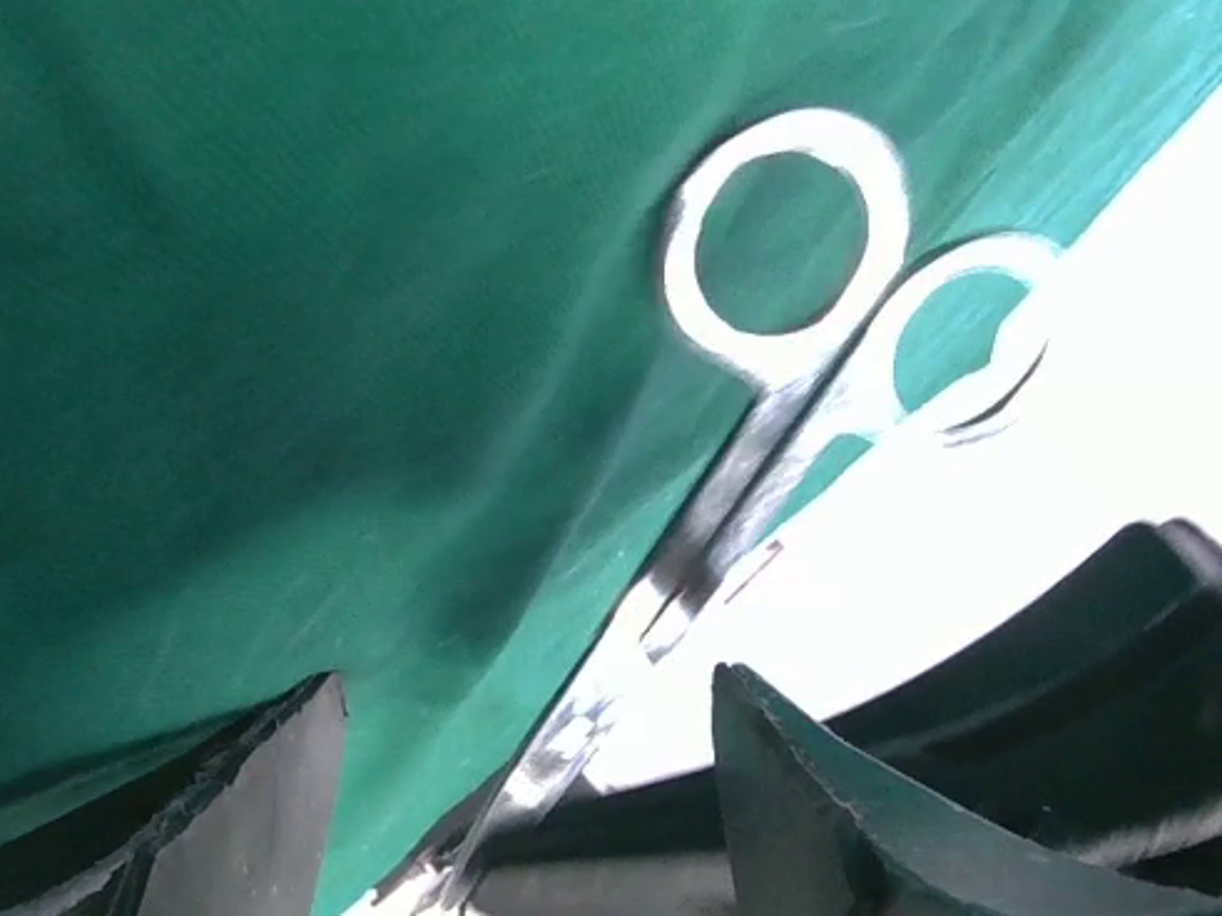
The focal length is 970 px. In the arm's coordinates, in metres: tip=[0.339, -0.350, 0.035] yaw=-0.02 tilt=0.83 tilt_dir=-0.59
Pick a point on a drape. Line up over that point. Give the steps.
Drape: at (145, 280)
Going straight down, the gripper lands at: (527, 670)
Gap right in the image ≈ -0.009 m
Gap up in the image ≈ 0.101 m
Image right, in the arm's axes = (cos(yaw), sin(yaw)) = (cos(-0.02), sin(-0.02)) = (1.000, -0.020)
Image up, in the arm's axes = (-sin(yaw), cos(yaw)) = (0.020, 1.000)
Move = gap right × image right + gap up × image up = -0.009 × (1.000, -0.020) + 0.101 × (0.020, 1.000) = (-0.007, 0.101) m
Goal = tip + move = (0.339, -0.350) + (-0.007, 0.101) = (0.332, -0.249) m
Distance to move = √((-0.007)² + 0.101²) = 0.101 m
Lined up before moving (within 0.02 m)? 0.101 ≥ 0.02, so no
